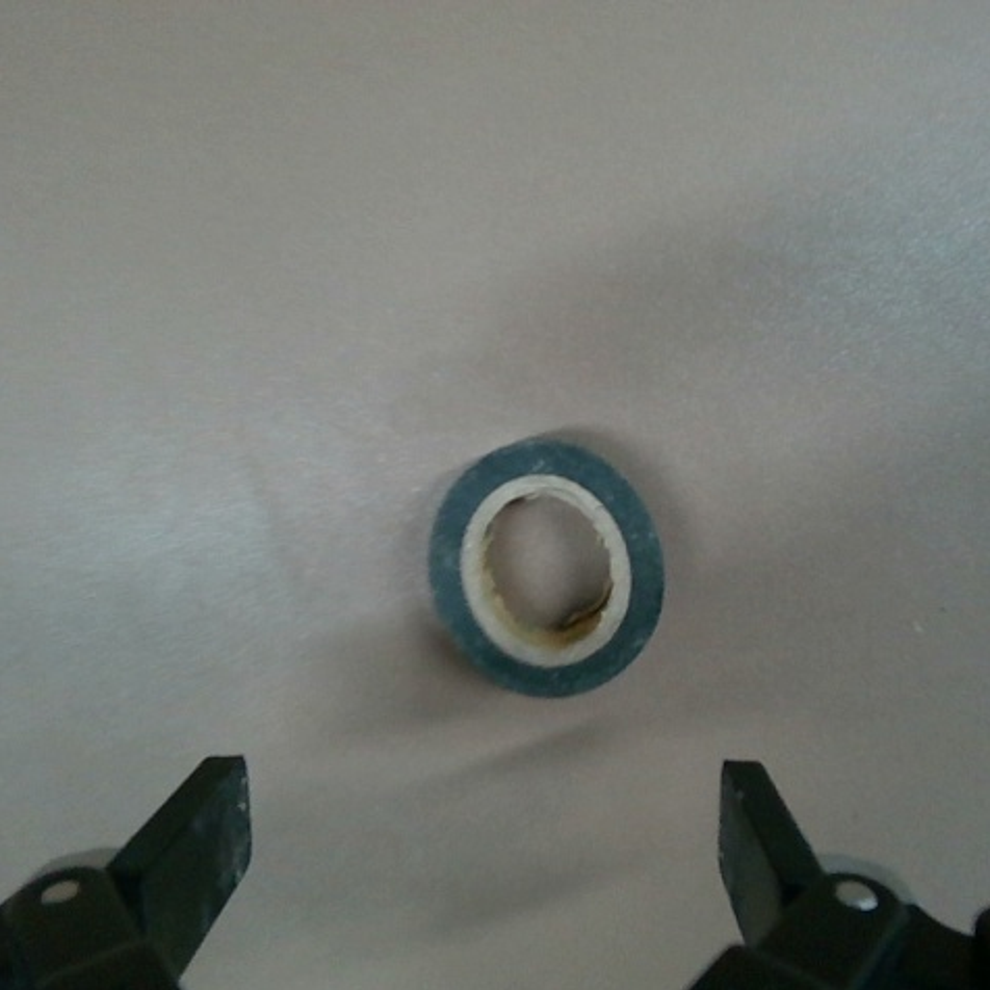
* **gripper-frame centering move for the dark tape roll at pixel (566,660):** 0.02 meters to the right, 0.03 meters up
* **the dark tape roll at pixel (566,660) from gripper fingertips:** 0.04 meters
